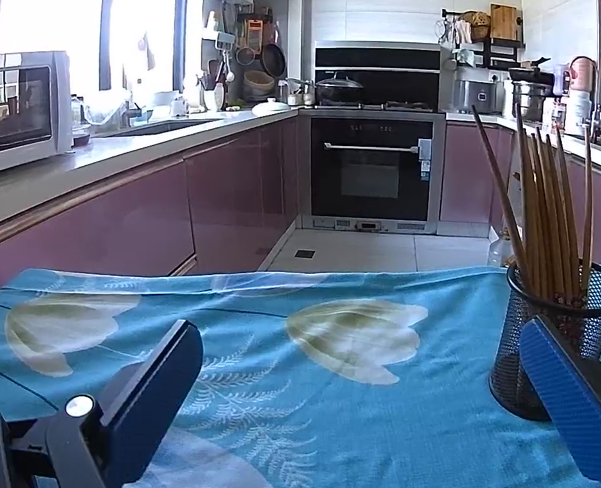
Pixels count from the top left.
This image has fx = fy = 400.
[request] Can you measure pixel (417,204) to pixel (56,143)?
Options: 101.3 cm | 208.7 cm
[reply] 208.7 cm
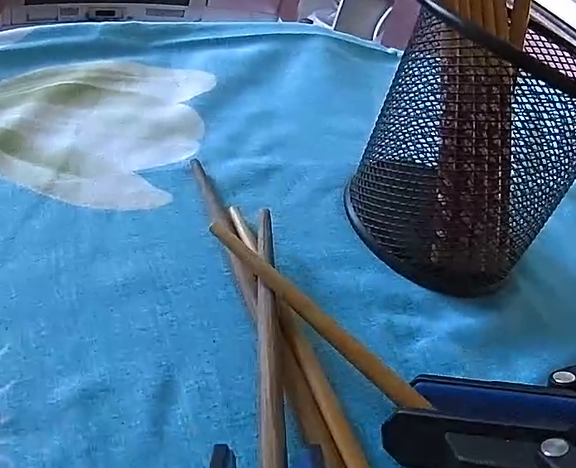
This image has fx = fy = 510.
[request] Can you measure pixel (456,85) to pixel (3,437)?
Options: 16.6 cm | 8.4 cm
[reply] 16.6 cm
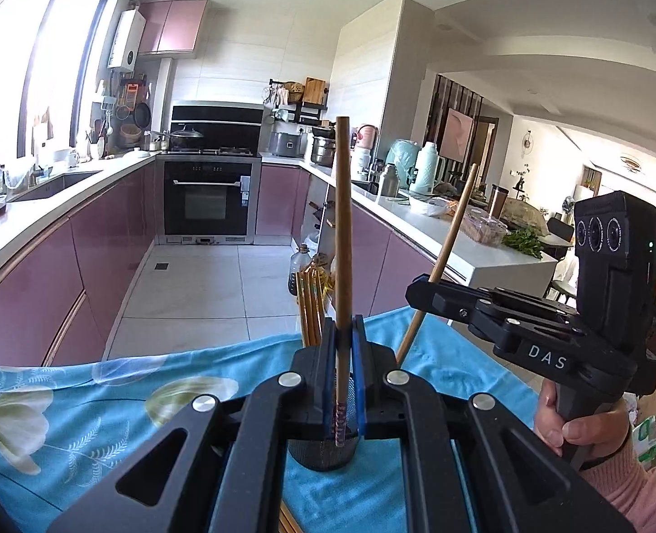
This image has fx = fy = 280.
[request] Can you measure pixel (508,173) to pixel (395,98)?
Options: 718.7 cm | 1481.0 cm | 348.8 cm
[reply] 348.8 cm
